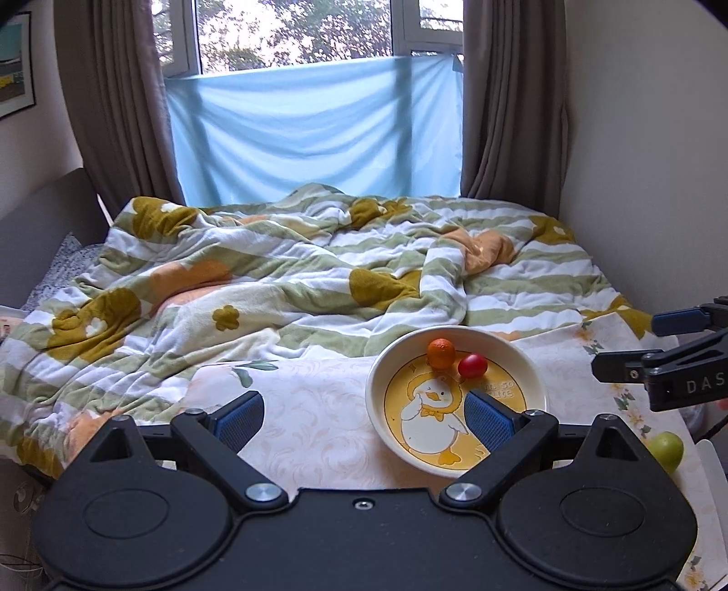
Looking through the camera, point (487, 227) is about 1.029 m away.
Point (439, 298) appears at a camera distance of 0.672 m.
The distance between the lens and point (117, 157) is 1.046 m.
